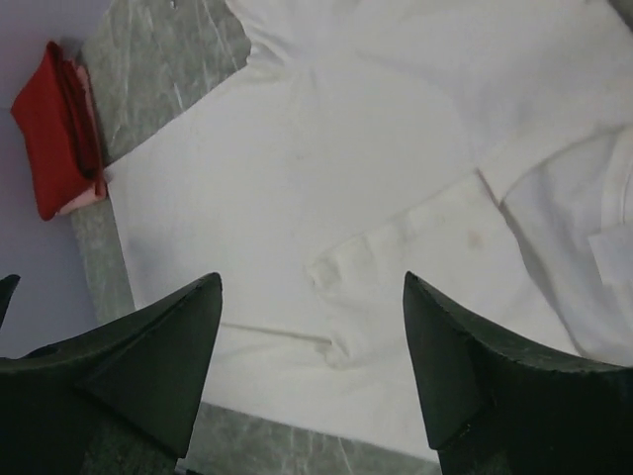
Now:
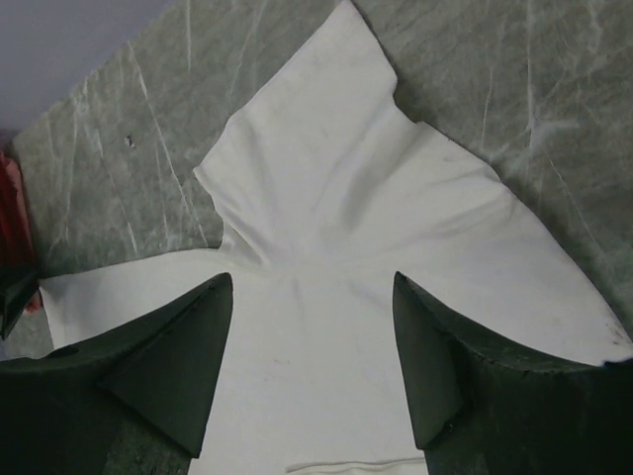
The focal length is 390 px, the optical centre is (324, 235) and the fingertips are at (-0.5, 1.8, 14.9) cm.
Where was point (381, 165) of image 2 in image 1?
out of view
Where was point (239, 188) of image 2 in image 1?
[263, 3]
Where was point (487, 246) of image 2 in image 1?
out of view
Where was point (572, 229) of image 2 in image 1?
out of view
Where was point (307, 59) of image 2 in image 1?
out of view
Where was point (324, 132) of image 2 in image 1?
out of view
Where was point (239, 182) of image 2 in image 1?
out of view
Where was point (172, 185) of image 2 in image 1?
[209, 30]
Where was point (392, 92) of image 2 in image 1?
out of view
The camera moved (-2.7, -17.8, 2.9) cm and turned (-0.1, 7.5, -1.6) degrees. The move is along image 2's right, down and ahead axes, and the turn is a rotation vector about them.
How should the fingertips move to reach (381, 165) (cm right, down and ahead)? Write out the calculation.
Match in image 1: out of view, so can't triangulate
Depth ≈ 25.1 cm
Right of the camera = (x − centre x) × depth ÷ focal length = (381 − 324) × 25.1 ÷ 390 = 3.7 cm
Down from the camera = (y − centre y) × depth ÷ focal length = (165 − 235) × 25.1 ÷ 390 = -4.5 cm
From the fingertips = (right, down, depth) − fingertips = (3.7, -4.5, 25.1) − (-0.5, 1.8, 14.9) = (4.2, -6.3, 10.2) cm
Between the fingers? no
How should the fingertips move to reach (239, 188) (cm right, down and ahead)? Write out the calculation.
Match in image 1: (263, 3)
Lens distortion: small
With the camera's turn undone = (263, 3) rotated by (0.1, -7.5, 1.6) degrees = (216, -7)
Disparity in y = -7 − 188 = -195 px
Pixels from centre = -7 − 235 = -242 px
Depth = (focal length × move down − pixels from centre × move ahead) ÷ disparity = (390 × (-17.8) − (-242) × 2.9) ÷ (-195) = (-6942 − (-701.8)) ÷ (-195) = -6240.2 ÷ (-195) = 32.0 cm
Right of the camera = (x − centre x) × depth ÷ focal length = (239 − 324) × 32.0 ÷ 390 = -7.0 cm
Down from the camera = (y − centre y) × depth ÷ focal length = (188 − 235) × 32.0 ÷ 390 = -3.9 cm
From the fingertips = (right, down, depth) − fingertips = (-7.0, -3.9, 32.0) − (-0.5, 1.8, 14.9) = (-6.5, -5.7, 17.1) cm
Between the fingers? no
